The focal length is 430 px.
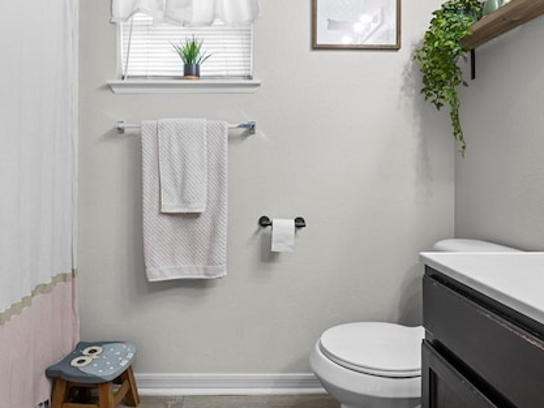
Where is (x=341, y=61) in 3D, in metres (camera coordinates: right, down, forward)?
(0.31, -0.65, 2.00)

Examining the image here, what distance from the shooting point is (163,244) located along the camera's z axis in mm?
1904

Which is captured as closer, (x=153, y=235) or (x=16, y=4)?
(x=16, y=4)

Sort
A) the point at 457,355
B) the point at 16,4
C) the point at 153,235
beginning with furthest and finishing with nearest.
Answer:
the point at 153,235 > the point at 16,4 > the point at 457,355

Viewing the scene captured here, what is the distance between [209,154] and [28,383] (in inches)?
44.2

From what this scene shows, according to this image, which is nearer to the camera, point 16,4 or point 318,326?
point 16,4

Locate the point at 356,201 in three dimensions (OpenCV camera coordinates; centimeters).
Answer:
(39, -1, 205)

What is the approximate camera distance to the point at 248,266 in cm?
203

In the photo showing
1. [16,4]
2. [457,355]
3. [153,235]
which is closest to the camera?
[457,355]

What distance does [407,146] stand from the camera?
2.05 m

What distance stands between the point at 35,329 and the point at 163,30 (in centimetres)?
140

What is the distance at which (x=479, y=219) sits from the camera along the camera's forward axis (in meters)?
1.90

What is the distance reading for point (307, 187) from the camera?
2029 millimetres

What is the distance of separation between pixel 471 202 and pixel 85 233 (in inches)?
68.0

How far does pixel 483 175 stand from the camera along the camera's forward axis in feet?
6.09

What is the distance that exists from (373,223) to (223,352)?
923 millimetres

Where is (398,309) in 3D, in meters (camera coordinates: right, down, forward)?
(0.58, 0.49, 2.10)

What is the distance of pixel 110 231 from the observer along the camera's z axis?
6.44ft

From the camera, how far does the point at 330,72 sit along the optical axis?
200 cm

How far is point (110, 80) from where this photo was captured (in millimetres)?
1905

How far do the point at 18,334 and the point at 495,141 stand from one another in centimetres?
189

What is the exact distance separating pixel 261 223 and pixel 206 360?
0.69 m
